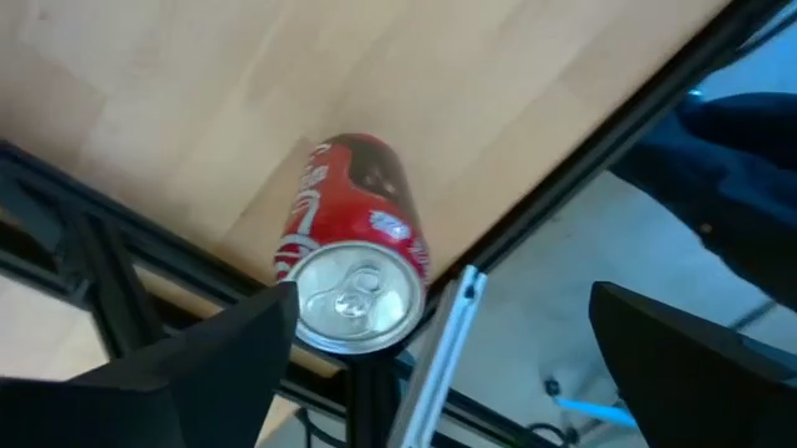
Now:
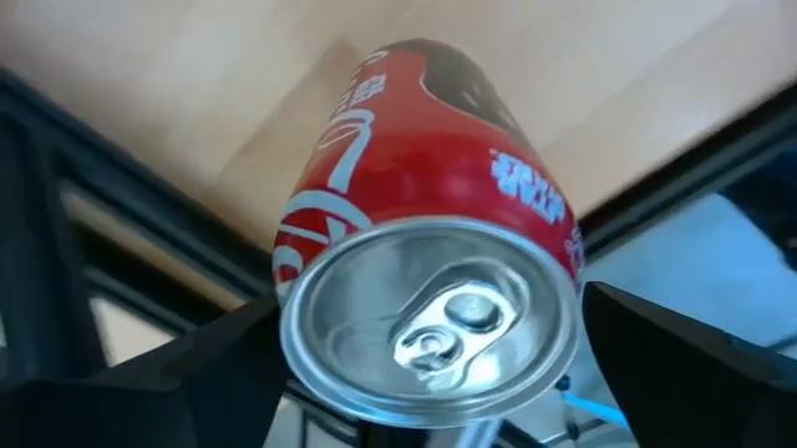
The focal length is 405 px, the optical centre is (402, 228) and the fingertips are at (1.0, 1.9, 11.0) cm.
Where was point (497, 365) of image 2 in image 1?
[386, 314]
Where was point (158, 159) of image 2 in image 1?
[184, 228]
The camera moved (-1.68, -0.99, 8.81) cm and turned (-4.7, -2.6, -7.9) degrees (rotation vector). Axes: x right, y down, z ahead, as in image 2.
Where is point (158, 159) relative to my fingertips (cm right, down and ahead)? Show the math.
In image 1: (184, 228)
Lens distortion: small
With the camera's turn undone = (184, 228) rotated by (4.7, 2.6, 7.9) degrees = (210, 167)
Disparity in x = 210 - 158 = 52 px
Pixels from centre = 210 - 402 = -192 px
Depth = (focal length * move right - pixels from centre * move ahead) / disparity = (405 * (-1.68) - (-192) * 8.81) / 52 = (-680.4 - (-1691.52)) / 52 = 1011.12 / 52 = 19.4 cm
Right of the camera = (x - centre x) * depth / focal length = (158 - 402) * 19.4 / 405 = -11.7 cm
Down from the camera = (y - centre y) * depth / focal length = (159 - 228) * 19.4 / 405 = -3.3 cm
Offset = (right, down, depth) - fingertips = (-11.7, -3.3, 19.4) - (1.0, 1.9, 11.0) = (-12.7, -5.2, 8.4) cm
Between the fingers? no
